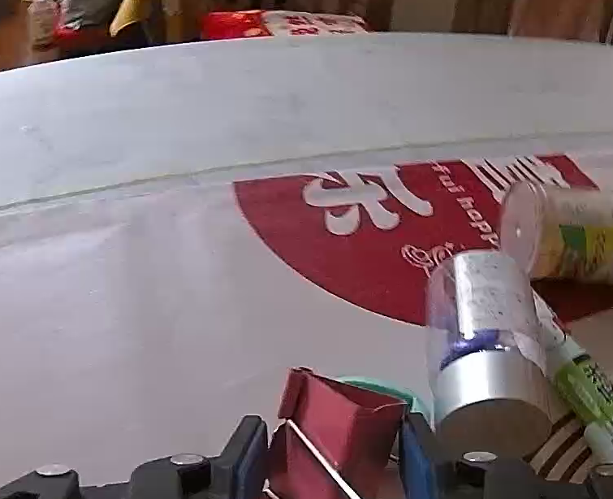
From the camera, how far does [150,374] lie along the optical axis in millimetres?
206

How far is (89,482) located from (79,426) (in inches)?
0.86

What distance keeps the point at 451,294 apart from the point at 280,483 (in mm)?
90

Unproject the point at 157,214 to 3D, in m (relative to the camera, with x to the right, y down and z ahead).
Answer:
(-0.069, -0.016, 0.276)

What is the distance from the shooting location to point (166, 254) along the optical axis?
0.255 meters

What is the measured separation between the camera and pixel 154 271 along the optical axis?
0.247 meters

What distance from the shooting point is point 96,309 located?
0.743 feet

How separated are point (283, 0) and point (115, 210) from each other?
1493mm

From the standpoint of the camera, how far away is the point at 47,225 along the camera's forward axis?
10.37 inches

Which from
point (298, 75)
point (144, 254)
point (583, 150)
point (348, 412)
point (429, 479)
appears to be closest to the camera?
point (429, 479)

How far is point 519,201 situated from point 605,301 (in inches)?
2.50

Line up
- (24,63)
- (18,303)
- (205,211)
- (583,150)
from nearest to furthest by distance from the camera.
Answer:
(18,303) < (205,211) < (583,150) < (24,63)

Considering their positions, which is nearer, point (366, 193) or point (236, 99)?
point (366, 193)

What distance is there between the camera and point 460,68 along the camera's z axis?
1.494 ft

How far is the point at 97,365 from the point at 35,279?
0.187ft

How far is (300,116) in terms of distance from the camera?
36.2 cm

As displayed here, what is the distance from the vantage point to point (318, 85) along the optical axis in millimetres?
399

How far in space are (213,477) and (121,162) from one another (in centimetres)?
23.2

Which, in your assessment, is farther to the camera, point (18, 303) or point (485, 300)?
point (18, 303)

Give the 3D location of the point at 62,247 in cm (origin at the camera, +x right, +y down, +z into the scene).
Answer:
(-10.8, -0.2, 25.3)

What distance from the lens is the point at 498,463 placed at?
0.101 m

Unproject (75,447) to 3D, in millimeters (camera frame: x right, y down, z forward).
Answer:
(-75, 63, 179)

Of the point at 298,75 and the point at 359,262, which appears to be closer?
the point at 359,262
